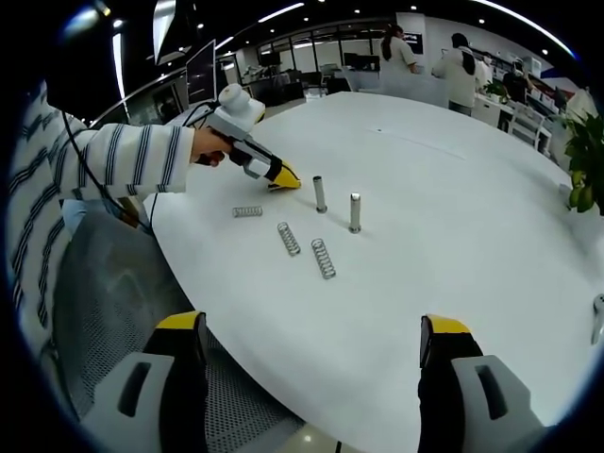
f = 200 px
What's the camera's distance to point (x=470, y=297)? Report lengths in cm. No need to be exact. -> ~17 cm
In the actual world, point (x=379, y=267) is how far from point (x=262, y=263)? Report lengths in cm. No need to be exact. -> ~15 cm
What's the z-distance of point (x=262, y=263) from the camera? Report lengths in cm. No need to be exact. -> ~25 cm
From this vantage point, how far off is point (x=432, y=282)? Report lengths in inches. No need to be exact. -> ~8 in
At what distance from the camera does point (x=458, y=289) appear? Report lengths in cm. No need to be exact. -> ~18 cm
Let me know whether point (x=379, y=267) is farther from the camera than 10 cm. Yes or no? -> yes
